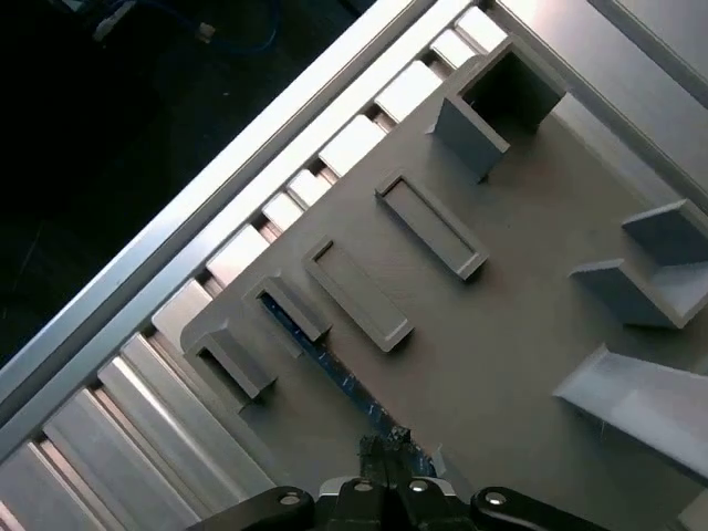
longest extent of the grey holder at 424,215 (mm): 57
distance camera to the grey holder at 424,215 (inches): 7.8
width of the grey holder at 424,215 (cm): 1.7
